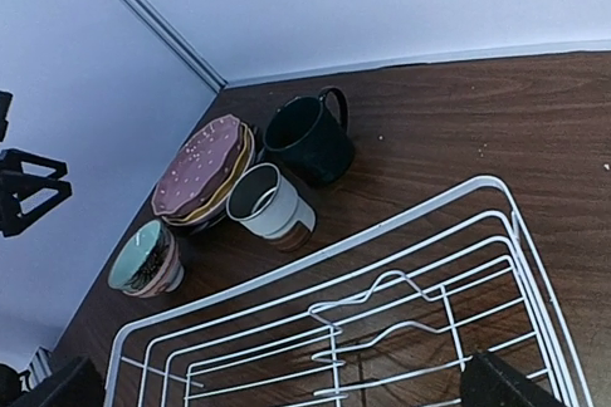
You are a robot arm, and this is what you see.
Operator: How far in front of the end effector tip, along its axis, is the mug at (311, 155), in cm?
Robot: 39.7 cm
Operator: can u tell if the mug at (311, 155) is left or right of gripper
Robot: right
